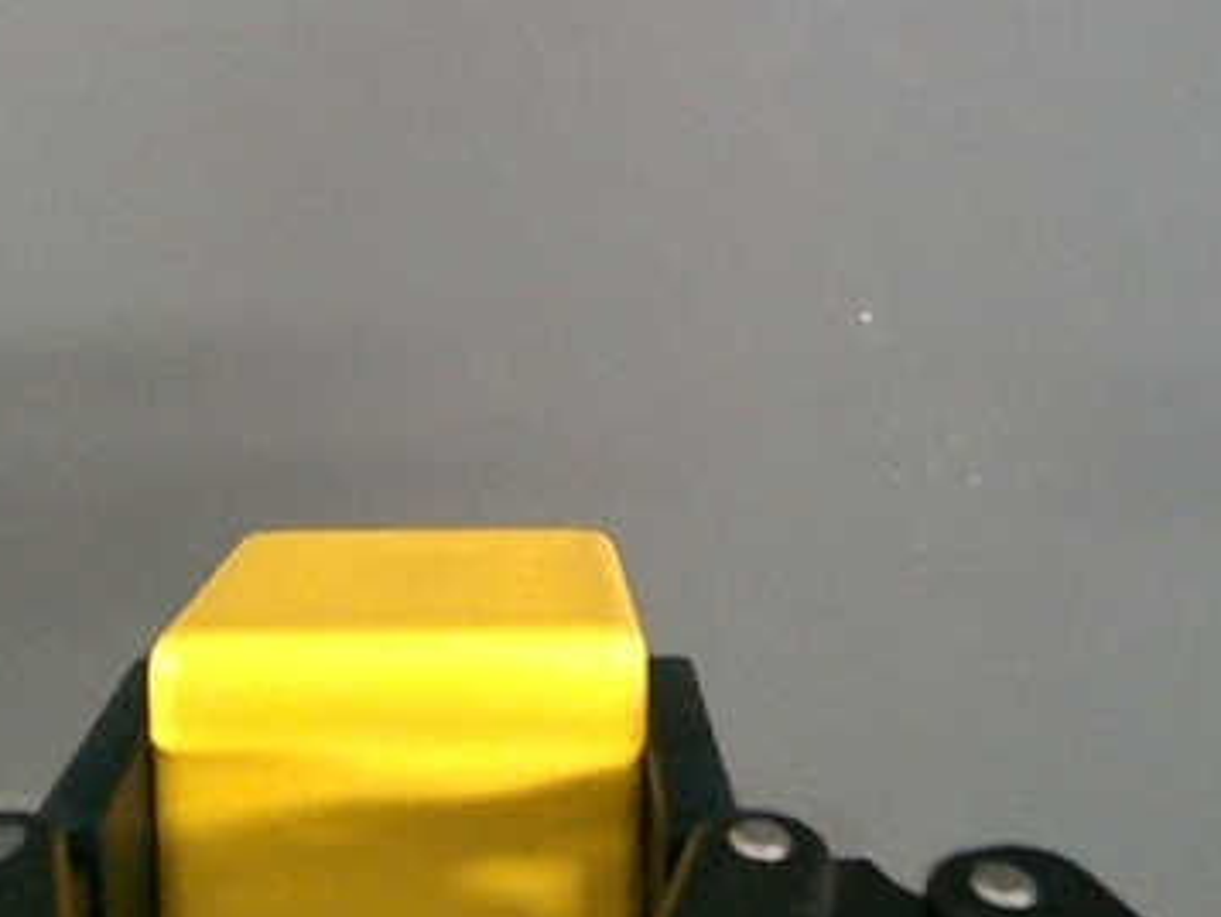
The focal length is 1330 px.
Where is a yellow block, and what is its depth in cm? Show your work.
Pixel: (398, 716)
Edges: (159, 810), (637, 810)
Apparent span = 637 - 159 = 478 px
True span ≈ 4.9 cm
Distance = focal length · true span / apparent span = 1330 · 4.9 / 478 = 13.6 cm
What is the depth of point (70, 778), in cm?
13.0
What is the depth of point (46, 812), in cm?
12.4
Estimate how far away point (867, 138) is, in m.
0.513
